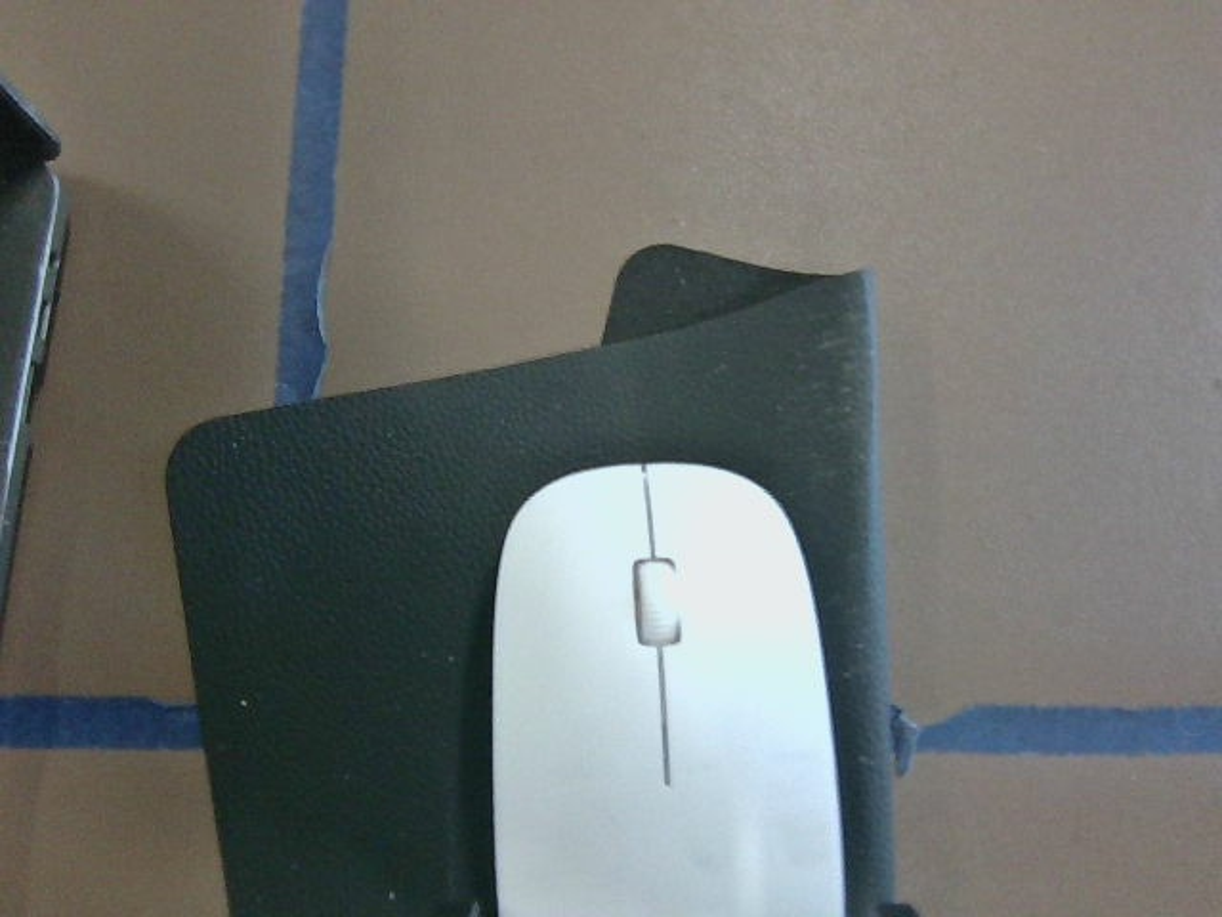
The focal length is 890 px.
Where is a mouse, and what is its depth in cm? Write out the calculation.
Position in the image: (663, 744)
Edges: (493, 689), (825, 689)
Apparent span = 825 - 493 = 332 px
Real span ≈ 6.0 cm
Distance from the camera = focal length * real span / apparent span = 890 * 6.0 / 332 = 16.1 cm
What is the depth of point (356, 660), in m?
0.172
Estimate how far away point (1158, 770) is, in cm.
18.2
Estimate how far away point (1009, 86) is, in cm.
20.7
